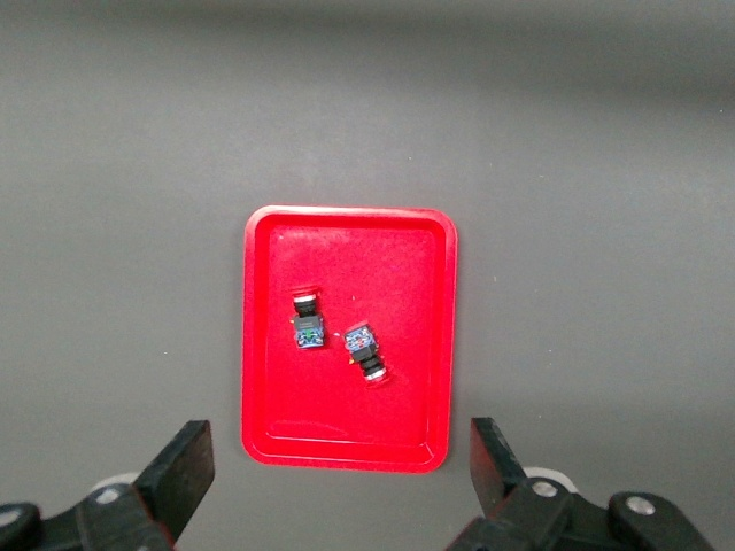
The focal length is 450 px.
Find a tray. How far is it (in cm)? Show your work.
Location: (379, 266)
Edges: (345, 467), (351, 208)
Size in the image = √((351 - 345)² + (467 - 208)²) = 259 px
True size ≈ 33.1 cm
Distance from the camera = focal length · true size / size in the image = 450 · 33.1 / 259 = 57.5 cm
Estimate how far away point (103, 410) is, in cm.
61.3
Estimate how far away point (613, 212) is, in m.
0.56
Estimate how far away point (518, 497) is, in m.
0.10
